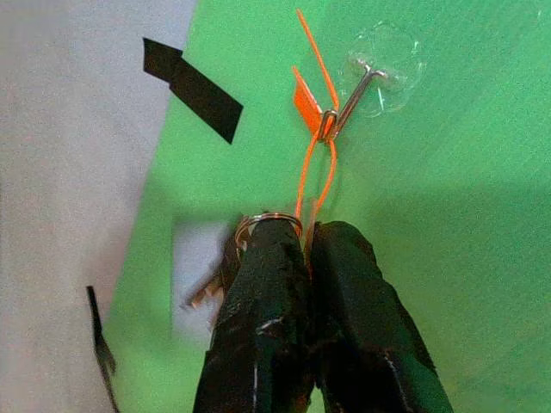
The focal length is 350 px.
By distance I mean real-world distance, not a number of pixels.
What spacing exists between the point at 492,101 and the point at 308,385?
7.9 centimetres

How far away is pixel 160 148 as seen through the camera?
0.601ft

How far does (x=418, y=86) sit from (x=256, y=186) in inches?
2.73

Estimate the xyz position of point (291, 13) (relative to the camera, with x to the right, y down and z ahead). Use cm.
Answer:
(0.5, -6.5, 12.0)

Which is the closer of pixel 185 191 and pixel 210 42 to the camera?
pixel 210 42

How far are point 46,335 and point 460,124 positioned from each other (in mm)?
427

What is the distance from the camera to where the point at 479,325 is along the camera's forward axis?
0.09 metres

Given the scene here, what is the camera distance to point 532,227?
0.277 feet

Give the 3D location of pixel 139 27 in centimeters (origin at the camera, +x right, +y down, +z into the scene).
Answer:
(-7.5, -9.5, 18.8)

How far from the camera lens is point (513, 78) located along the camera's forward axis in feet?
0.27

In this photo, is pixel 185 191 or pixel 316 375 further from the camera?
pixel 185 191

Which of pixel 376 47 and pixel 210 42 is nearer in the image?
pixel 376 47

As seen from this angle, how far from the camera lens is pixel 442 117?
0.09 meters

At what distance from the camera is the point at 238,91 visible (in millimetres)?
141

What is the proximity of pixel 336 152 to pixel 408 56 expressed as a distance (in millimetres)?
34

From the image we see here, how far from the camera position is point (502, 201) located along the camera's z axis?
0.287 ft

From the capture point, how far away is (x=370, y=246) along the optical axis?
9.4 cm
